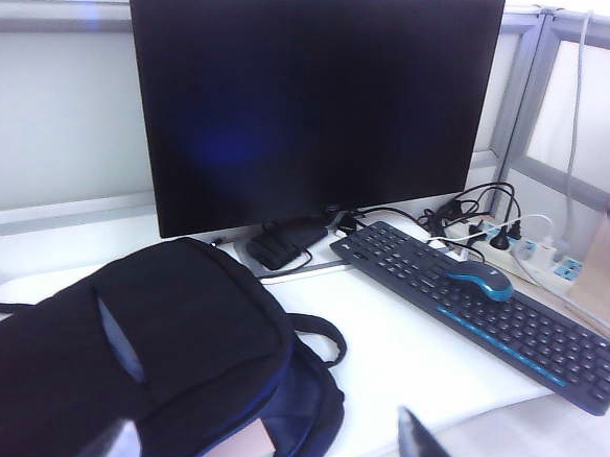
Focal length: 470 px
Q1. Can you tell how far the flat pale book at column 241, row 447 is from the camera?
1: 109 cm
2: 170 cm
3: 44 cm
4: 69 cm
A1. 3

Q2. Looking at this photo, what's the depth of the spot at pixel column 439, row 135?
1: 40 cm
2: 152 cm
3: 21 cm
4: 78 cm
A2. 4

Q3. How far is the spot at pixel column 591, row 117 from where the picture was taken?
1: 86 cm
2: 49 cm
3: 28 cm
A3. 1

